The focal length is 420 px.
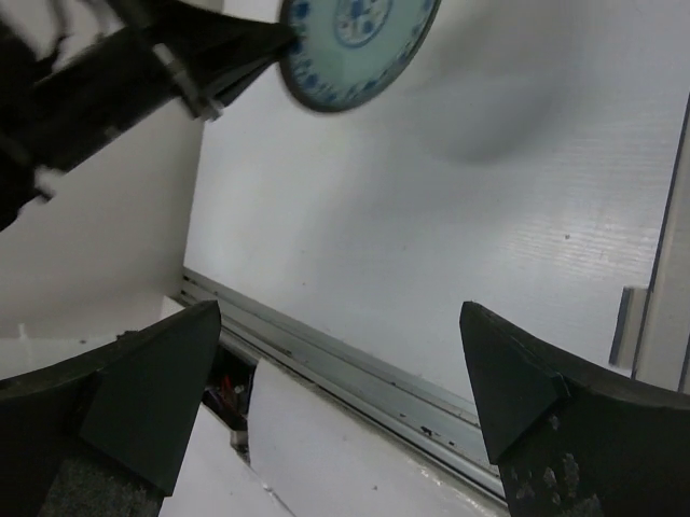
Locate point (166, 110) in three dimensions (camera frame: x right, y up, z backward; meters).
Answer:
(-0.359, 0.278, -0.803)

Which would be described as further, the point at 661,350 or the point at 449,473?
the point at 449,473

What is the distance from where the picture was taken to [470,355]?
0.447 ft

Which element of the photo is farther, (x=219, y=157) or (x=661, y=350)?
(x=219, y=157)

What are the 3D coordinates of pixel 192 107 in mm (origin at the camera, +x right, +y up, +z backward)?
(-122, 111, -316)

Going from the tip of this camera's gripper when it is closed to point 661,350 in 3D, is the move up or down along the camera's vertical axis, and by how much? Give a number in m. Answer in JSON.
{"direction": "down", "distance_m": 0.025}

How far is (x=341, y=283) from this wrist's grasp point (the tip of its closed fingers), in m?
0.305

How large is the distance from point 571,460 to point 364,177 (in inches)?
15.19

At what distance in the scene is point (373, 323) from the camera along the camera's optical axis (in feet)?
1.353

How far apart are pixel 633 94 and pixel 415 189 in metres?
0.177

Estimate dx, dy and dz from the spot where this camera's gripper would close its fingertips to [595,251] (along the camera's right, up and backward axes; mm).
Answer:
(159, 22, -118)

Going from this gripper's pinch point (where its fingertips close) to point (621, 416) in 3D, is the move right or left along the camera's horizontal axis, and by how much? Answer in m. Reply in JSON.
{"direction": "right", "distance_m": 0.043}

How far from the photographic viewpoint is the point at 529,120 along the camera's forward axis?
0.309 m

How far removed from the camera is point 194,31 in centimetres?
30.4

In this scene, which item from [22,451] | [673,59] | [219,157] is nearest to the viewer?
[22,451]

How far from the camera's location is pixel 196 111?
32.3 cm

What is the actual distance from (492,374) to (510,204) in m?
0.226

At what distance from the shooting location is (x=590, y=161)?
27.4 cm

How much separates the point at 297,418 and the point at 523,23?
442 mm

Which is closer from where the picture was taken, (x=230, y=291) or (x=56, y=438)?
(x=56, y=438)

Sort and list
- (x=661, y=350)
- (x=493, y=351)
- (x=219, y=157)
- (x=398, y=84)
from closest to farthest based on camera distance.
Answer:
1. (x=493, y=351)
2. (x=661, y=350)
3. (x=398, y=84)
4. (x=219, y=157)

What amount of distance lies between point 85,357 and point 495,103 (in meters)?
0.326

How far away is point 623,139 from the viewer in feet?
0.854

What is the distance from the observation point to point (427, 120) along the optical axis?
15.05 inches

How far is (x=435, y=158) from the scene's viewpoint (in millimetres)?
373

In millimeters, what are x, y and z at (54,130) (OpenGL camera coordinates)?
(-206, 86, -287)

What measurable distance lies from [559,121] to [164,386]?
0.967 ft
